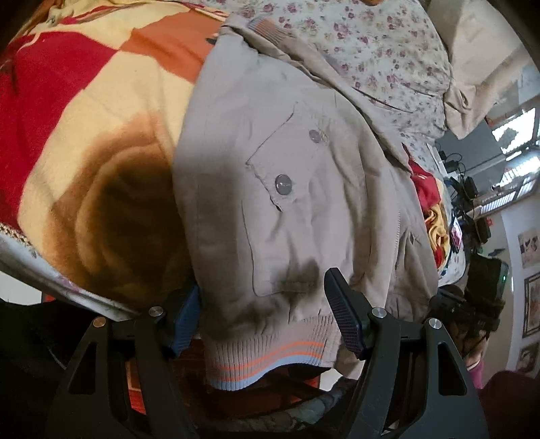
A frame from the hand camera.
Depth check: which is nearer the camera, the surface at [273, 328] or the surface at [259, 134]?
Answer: surface at [273, 328]
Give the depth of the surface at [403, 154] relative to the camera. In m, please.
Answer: 0.330
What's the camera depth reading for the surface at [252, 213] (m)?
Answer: 0.124
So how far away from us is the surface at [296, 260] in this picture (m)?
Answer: 0.135
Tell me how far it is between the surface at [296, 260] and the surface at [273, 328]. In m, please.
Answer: 0.047
